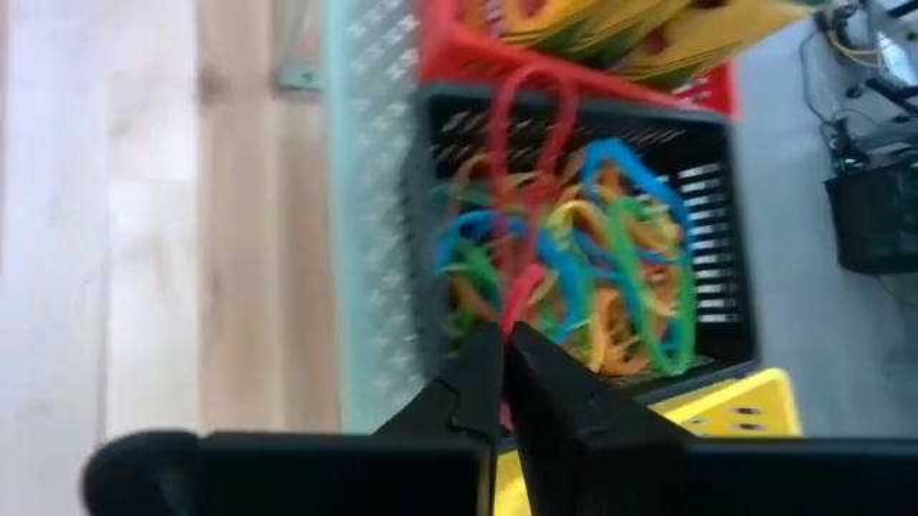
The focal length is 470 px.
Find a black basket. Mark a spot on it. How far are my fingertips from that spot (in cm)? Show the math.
Where the fingertips would meet: at (505, 340), depth ≈ 10.9 cm
Black basket: at (871, 194), depth ≈ 231.2 cm
Ahead = object depth − fingertip depth = 231.2 − 10.9 = 220.3 cm
Right of the fingertips ≈ 204.7 cm
Down from the fingertips ≈ -35.2 cm
Straight-line distance = √(ahead² + right² + down²) = √(220.3² + 204.7² + (-35.2)²) = 302.8 cm
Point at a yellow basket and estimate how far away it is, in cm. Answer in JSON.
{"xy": [743, 407], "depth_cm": 21.4}
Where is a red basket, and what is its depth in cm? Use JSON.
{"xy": [464, 56], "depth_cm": 15.6}
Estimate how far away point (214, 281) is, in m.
0.278
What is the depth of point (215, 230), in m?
0.283
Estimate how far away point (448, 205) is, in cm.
16.6
